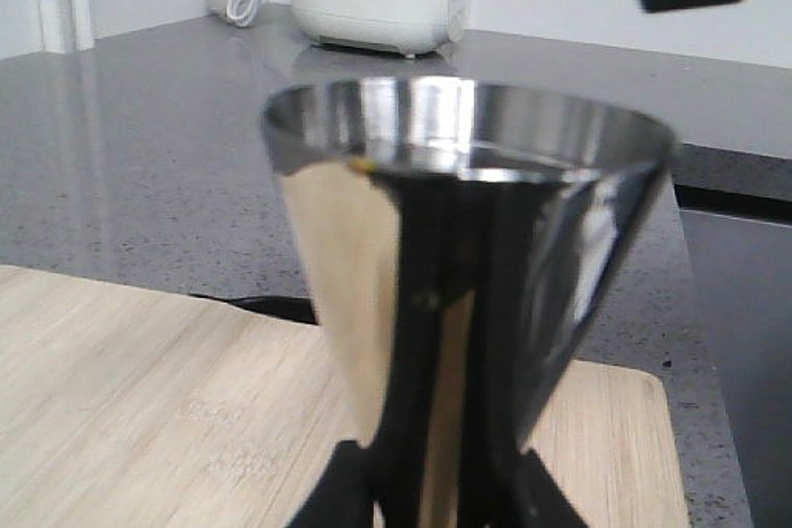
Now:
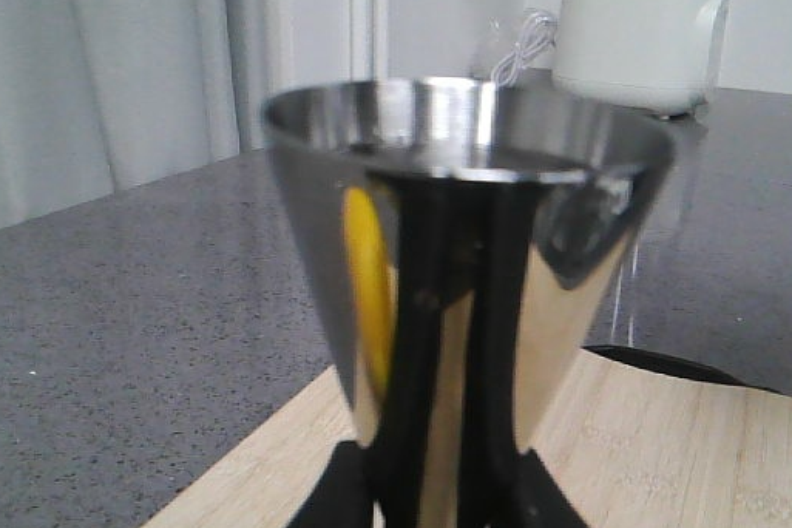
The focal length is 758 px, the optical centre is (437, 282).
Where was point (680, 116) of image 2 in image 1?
[428, 55]
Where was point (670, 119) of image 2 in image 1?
[419, 58]
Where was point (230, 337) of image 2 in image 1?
out of view
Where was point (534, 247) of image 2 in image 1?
moved
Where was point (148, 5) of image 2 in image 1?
out of view
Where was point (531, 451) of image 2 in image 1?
on the gripper
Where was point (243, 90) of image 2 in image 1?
out of view
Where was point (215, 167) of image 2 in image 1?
out of view
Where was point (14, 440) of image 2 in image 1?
out of view
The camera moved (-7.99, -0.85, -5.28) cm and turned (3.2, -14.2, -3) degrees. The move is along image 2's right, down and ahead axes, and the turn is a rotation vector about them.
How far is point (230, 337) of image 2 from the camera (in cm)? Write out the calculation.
In image 1: out of view, so can't triangulate
Depth: about 41.3 cm
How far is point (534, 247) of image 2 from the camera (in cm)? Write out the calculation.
In image 1: it moved, so can't triangulate
Depth: about 7.1 cm
